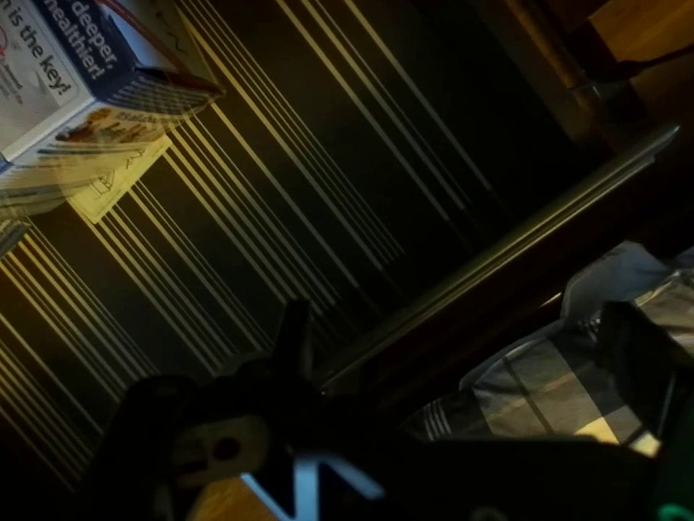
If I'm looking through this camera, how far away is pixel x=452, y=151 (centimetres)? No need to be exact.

40 centimeters

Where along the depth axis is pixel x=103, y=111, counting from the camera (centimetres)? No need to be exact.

31 centimeters

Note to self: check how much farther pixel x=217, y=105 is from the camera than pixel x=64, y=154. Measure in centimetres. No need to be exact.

8 centimeters

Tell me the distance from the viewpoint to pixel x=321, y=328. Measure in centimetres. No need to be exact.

45 centimeters

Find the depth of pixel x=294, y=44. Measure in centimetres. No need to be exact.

41 centimeters

